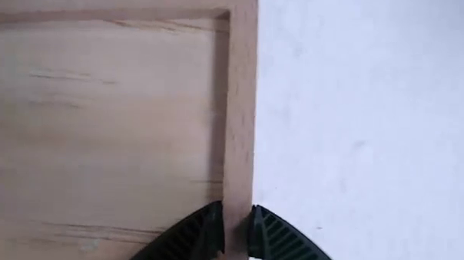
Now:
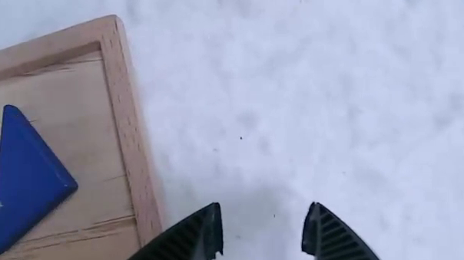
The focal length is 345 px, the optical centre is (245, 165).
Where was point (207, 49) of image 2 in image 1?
out of view
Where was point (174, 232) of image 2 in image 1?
on the gripper
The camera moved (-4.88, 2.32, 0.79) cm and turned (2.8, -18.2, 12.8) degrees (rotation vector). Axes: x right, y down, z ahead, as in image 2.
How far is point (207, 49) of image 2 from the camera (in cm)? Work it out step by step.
Match in image 1: out of view, so can't triangulate
Depth by eye ≈ 15.3 cm
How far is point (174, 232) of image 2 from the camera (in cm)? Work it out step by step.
Match in image 1: it moves with the camera, so can't triangulate
Depth by eye ≈ 11.1 cm
